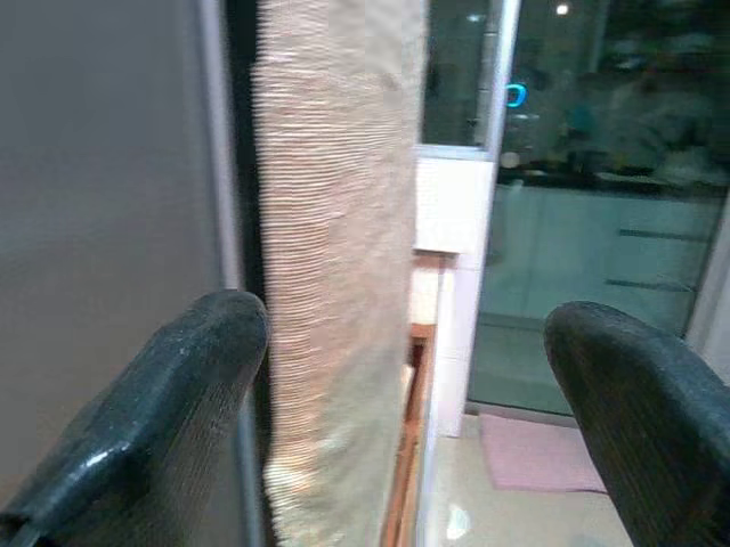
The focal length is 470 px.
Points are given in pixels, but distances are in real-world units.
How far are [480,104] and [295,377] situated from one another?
3.483 ft

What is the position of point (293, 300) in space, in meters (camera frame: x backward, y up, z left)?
(-0.180, -0.010, 0.029)

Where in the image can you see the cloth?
(337, 228)

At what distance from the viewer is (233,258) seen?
0.164 meters

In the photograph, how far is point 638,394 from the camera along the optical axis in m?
0.069

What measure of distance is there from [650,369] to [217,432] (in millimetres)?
68

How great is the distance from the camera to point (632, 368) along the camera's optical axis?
7.2cm

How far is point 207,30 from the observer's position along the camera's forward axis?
0.138 metres

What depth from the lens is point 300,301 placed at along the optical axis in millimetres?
183

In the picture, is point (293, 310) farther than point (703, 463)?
Yes

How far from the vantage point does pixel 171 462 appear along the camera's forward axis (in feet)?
0.200

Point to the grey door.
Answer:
[104, 228]

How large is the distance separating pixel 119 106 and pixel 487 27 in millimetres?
1096

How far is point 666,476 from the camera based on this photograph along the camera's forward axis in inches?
2.50

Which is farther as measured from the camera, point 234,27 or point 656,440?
point 234,27

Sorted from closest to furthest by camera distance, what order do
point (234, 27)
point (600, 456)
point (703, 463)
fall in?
point (703, 463), point (600, 456), point (234, 27)

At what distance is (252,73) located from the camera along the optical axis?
150mm

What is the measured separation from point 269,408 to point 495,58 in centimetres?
109.1

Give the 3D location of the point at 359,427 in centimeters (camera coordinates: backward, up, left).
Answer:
(-25.7, -8.5, 0.6)
